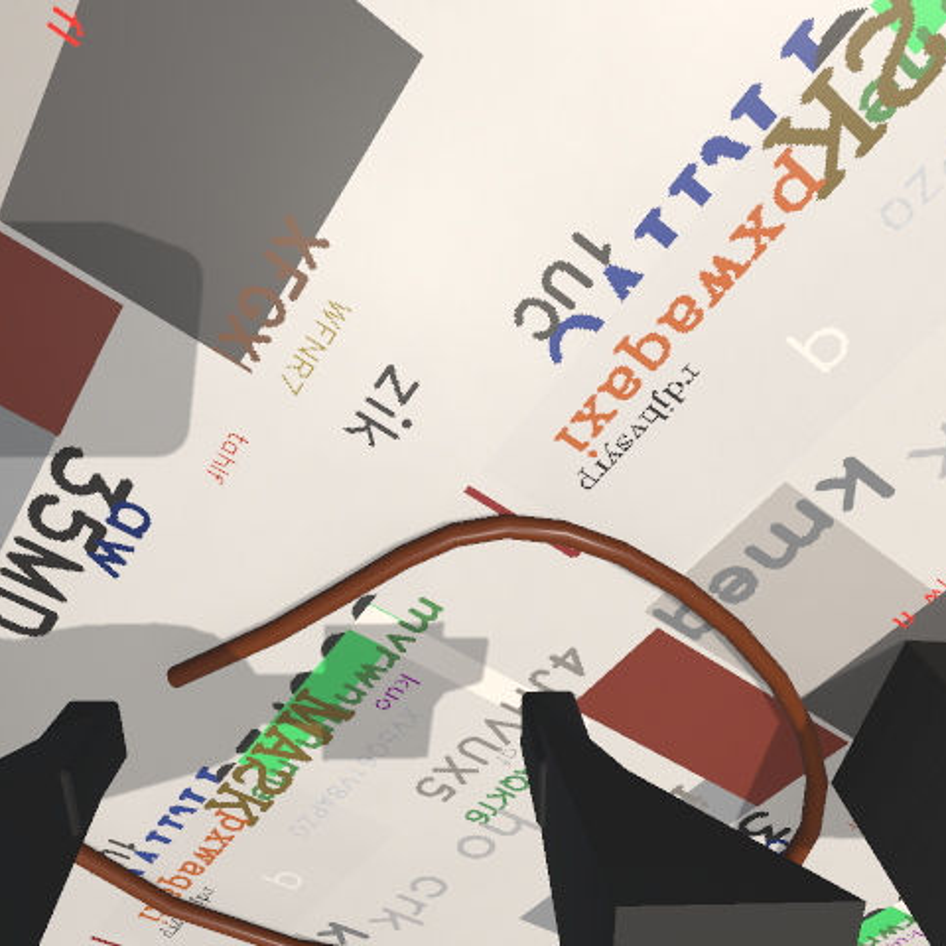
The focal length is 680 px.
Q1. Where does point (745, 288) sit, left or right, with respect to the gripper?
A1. right

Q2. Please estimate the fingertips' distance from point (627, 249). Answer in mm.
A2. 104

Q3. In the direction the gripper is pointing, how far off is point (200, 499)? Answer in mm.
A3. 19

